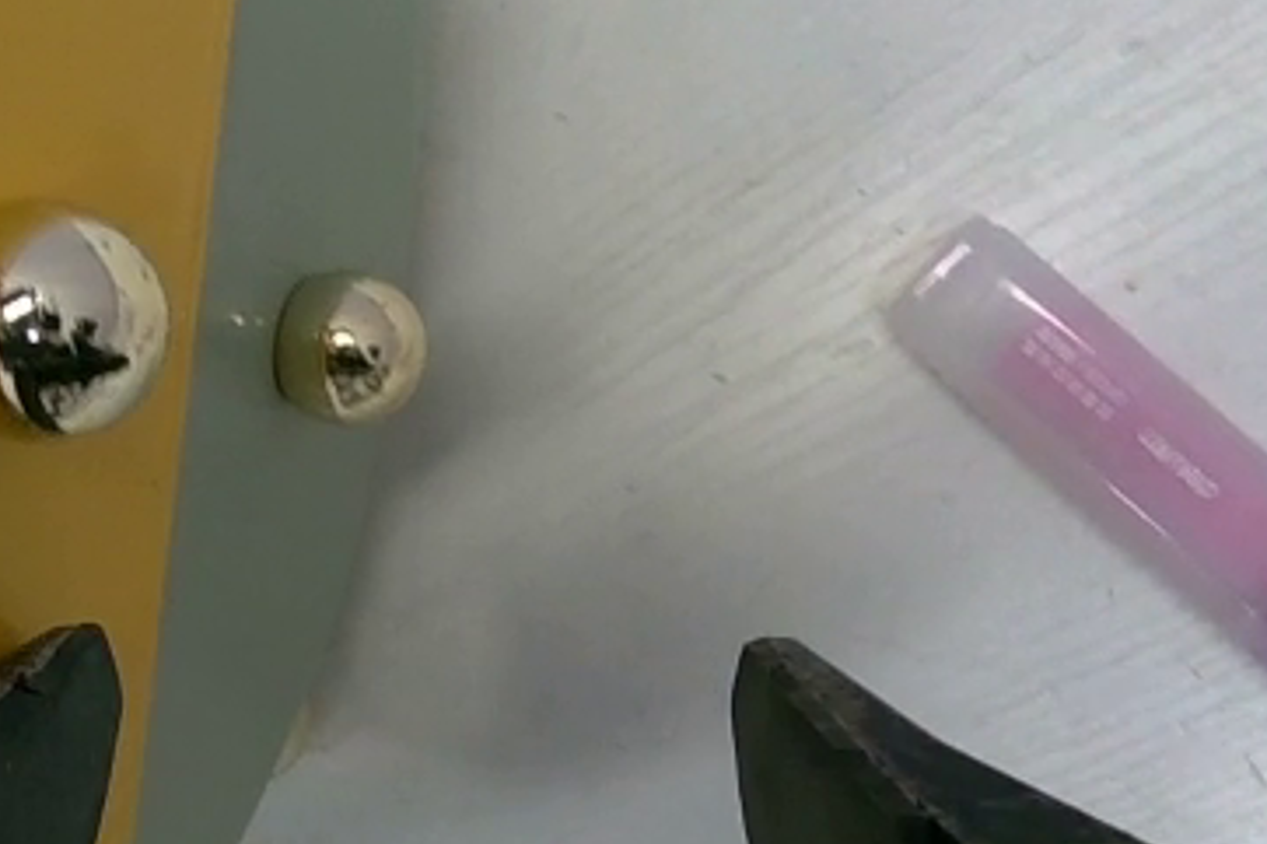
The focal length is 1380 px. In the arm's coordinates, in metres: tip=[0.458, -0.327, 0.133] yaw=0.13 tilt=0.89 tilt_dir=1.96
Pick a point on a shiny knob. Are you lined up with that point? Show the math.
Shiny knob: pixel (40, 316)
Spot straight below the gripper: (619, 581)
Gap right in the picture ≈ -0.025 m
Gap up in the picture ≈ 0.034 m
Picture right, in the arm's axes = (cos(yaw), sin(yaw)) = (cos(0.13), sin(0.13)) = (0.992, 0.130)
Picture up, in the arm's axes = (-sin(yaw), cos(yaw)) = (-0.130, 0.992)
Move = gap right · picture right + gap up · picture up = -0.025 · (0.992, 0.130) + 0.034 · (-0.130, 0.992) = (-0.029, 0.030) m
Target = tip + move = (0.458, -0.327) + (-0.029, 0.030) = (0.429, -0.297) m
Length of the move = √((-0.029)² + 0.030²) = 0.042 m
Lined up (within 0.02 m)? 0.042 ≥ 0.02, so no
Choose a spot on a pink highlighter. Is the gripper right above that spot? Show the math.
Pink highlighter: pixel (1230, 516)
Spot straight below the gripper: (619, 581)
Gap right in the picture ≈ 0.098 m
Gap up in the picture ≈ 0.013 m
Picture right, in the arm's axes = (cos(yaw), sin(yaw)) = (cos(0.13), sin(0.13)) = (0.992, 0.130)
Picture up, in the arm's axes = (-sin(yaw), cos(yaw)) = (-0.130, 0.992)
Move = gap right · picture right + gap up · picture up = 0.098 · (0.992, 0.130) + 0.013 · (-0.130, 0.992) = (0.096, 0.026) m
Target = tip + move = (0.458, -0.327) + (0.096, 0.026) = (0.554, -0.301) m
Length of the move = √(0.096² + 0.026²) = 0.099 m
Lined up (within 0.02 m)? 0.099 ≥ 0.02, so no
